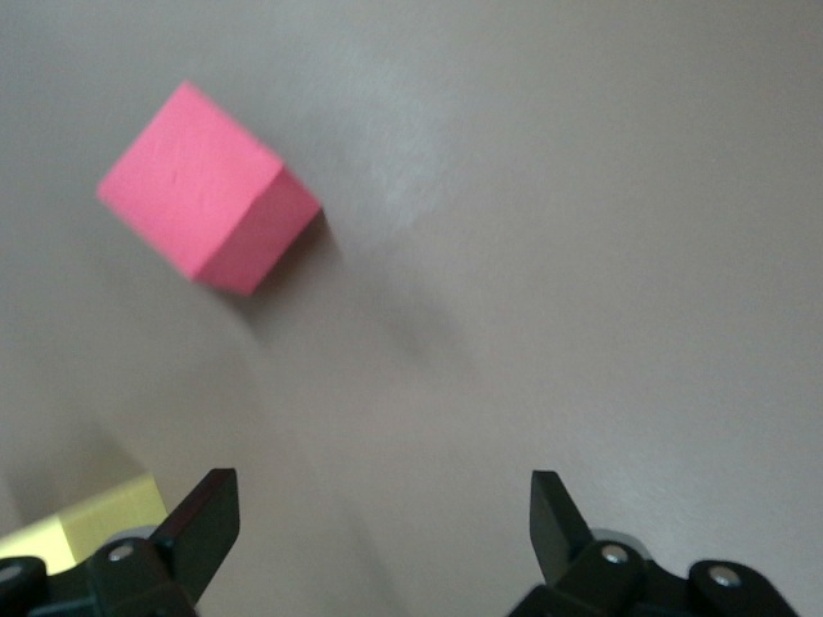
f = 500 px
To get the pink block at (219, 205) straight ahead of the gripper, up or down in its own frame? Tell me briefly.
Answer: It's up in the gripper's frame.
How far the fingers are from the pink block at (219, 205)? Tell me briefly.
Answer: Something like 13.4 centimeters.
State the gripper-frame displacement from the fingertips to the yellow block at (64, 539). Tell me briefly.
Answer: Estimate: 13.2 centimeters left, 3.2 centimeters down and 3.4 centimeters forward.
